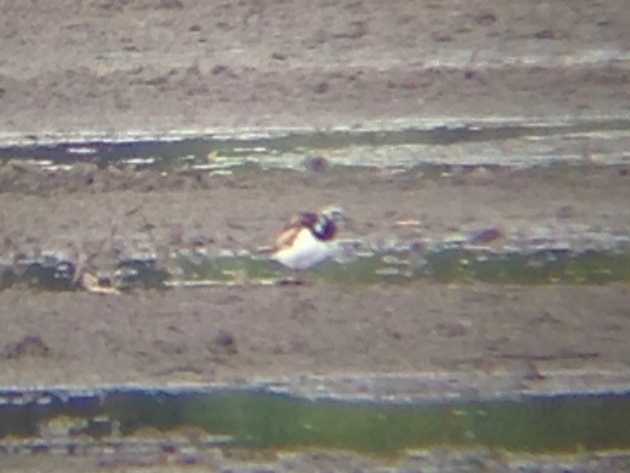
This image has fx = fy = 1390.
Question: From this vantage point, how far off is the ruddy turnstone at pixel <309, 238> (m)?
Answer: 2.867 metres

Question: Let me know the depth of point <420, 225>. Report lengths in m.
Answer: 2.892 metres

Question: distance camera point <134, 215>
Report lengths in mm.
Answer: 2902 millimetres

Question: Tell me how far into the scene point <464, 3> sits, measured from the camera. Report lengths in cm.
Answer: 282.4 centimetres

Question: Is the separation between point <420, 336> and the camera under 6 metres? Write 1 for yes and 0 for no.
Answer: 1

